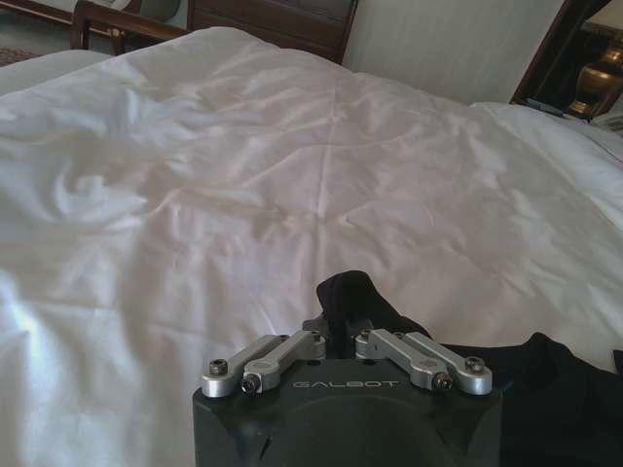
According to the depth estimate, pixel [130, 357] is 26.8 centimetres from the camera.
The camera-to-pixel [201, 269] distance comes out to 35.7 centimetres.
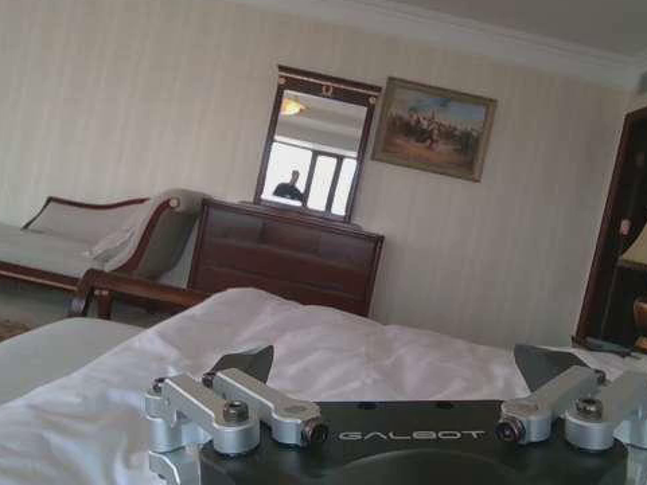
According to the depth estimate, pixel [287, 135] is 362.9 centimetres from the camera.
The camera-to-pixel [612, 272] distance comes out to 343.7 centimetres.
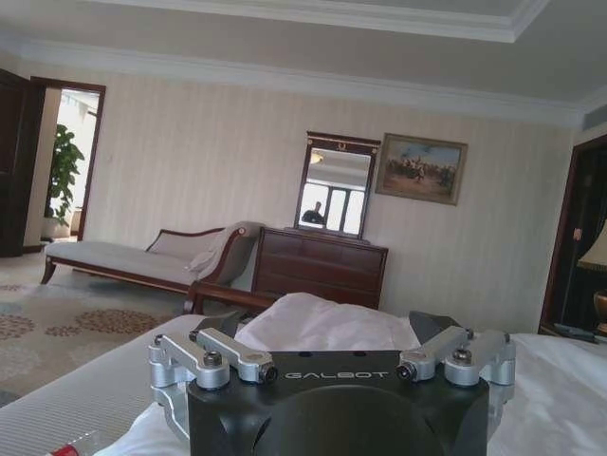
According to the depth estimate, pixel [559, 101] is 336.4 centimetres from the camera.
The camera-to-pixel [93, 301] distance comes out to 303.3 centimetres.
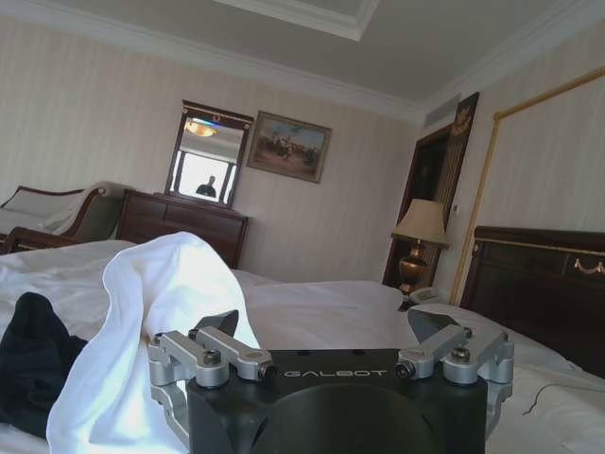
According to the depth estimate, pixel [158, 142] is 372.9 centimetres from the camera.
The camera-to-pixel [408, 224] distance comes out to 268.0 centimetres.
